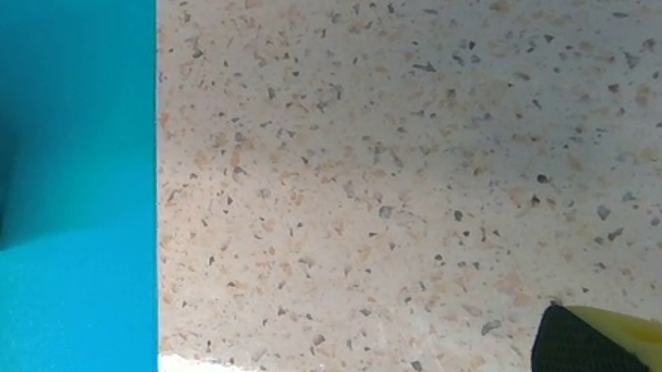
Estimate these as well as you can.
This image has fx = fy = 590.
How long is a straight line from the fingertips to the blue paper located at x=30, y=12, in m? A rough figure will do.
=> 0.15 metres away.
